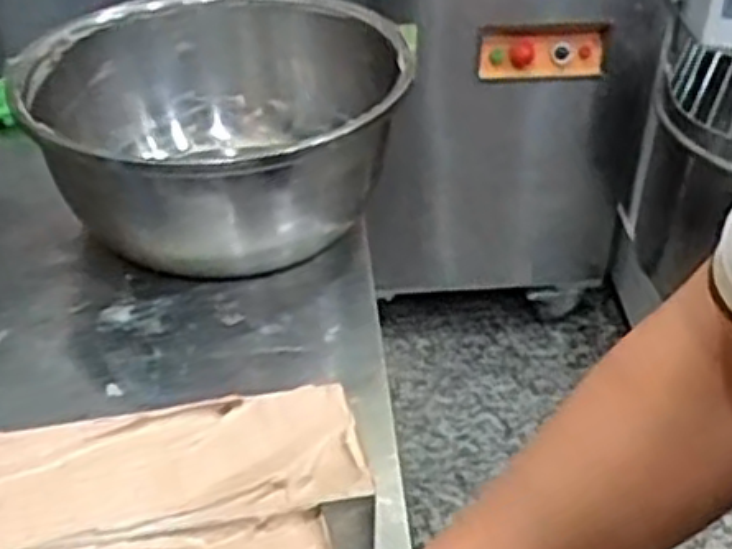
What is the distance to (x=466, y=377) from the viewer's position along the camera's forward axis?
6.367ft

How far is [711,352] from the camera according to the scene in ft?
1.219

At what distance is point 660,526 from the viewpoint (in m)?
0.388

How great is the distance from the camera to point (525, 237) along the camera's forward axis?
197.8 centimetres

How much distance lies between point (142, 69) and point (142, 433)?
1.582 feet

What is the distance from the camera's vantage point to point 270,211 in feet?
2.606

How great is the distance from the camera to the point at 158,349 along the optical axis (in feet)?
2.548

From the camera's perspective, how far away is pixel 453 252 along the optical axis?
1.965 metres

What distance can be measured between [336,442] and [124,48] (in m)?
0.530

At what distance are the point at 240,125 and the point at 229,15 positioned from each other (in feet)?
0.343

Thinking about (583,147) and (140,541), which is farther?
(583,147)

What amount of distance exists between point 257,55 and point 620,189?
1.097 m

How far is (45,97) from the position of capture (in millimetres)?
907

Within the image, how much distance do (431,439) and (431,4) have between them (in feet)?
2.468

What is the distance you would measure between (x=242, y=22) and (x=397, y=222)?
3.074 ft

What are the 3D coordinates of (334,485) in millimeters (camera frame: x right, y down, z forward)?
(-18, 124, 572)

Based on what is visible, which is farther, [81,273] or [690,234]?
[690,234]

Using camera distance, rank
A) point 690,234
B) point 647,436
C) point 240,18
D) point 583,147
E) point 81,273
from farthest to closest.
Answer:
point 583,147 > point 690,234 > point 240,18 > point 81,273 > point 647,436

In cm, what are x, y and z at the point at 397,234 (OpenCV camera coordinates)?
(6.0, -7.4, 191.3)

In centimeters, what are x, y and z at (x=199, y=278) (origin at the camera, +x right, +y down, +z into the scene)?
(-14.0, 0.4, 83.9)

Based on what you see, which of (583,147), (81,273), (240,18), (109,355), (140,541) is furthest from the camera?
(583,147)

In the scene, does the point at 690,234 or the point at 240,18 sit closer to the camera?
the point at 240,18

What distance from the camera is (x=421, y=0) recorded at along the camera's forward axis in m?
1.614
